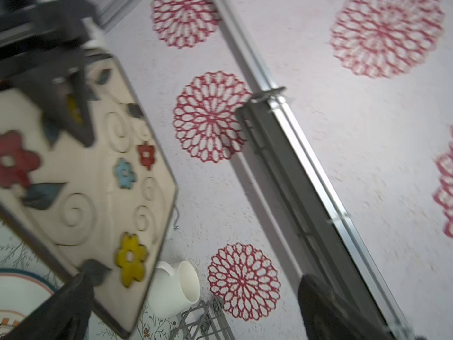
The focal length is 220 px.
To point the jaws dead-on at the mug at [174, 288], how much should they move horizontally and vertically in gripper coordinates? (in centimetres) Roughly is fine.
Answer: left: 5 centimeters, down: 31 centimeters
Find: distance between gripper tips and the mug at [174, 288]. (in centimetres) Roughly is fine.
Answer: ~38 centimeters
